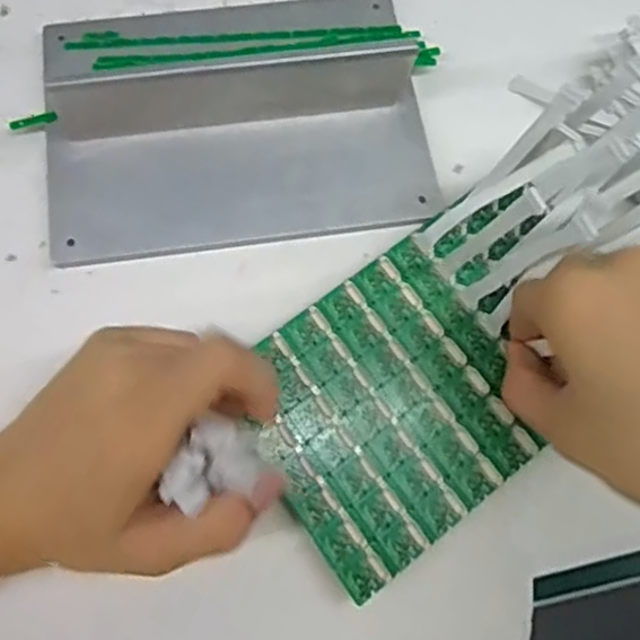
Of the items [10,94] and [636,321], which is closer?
[636,321]

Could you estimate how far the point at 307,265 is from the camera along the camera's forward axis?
14.02 inches

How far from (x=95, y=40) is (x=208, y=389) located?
0.222 metres

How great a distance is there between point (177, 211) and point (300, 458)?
13.2cm

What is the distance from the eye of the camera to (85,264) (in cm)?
33.8

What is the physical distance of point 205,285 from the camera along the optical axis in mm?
350

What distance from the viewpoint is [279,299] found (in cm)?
35.2

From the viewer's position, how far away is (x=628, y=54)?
37.3cm

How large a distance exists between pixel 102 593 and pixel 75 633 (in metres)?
0.018

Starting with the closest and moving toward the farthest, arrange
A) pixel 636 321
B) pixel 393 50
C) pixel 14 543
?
pixel 636 321
pixel 14 543
pixel 393 50

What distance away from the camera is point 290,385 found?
0.332 metres

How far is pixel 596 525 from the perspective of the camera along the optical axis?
404 mm

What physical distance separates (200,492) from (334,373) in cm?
10.0

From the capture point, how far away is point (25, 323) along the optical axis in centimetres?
34.0

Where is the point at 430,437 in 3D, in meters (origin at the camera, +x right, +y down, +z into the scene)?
(0.048, 0.048, 0.339)

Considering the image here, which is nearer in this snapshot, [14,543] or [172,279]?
[14,543]

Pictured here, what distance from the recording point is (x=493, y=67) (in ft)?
1.295

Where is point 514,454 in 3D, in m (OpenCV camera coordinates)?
(0.084, 0.055, 0.343)

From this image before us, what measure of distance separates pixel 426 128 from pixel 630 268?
0.154 m

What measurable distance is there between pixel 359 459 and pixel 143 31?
25.0cm

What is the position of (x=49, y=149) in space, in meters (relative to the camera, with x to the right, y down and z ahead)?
(-0.139, -0.088, 0.341)

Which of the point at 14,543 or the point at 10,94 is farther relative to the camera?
the point at 10,94

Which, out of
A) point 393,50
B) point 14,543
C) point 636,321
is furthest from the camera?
point 393,50
